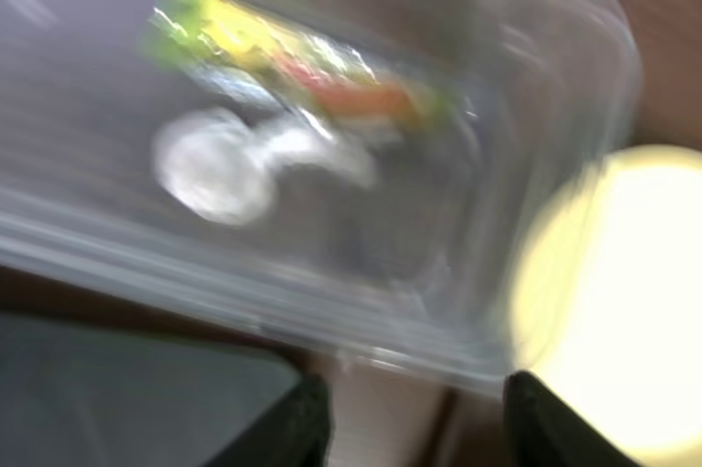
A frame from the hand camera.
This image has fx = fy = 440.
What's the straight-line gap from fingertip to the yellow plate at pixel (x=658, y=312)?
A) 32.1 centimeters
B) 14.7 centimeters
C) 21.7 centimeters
C
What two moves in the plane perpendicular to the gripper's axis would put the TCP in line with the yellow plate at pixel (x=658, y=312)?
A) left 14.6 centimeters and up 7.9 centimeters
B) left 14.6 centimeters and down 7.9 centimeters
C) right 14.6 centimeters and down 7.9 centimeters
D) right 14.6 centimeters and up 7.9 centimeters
C
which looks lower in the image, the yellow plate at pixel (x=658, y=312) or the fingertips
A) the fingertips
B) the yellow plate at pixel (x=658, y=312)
A
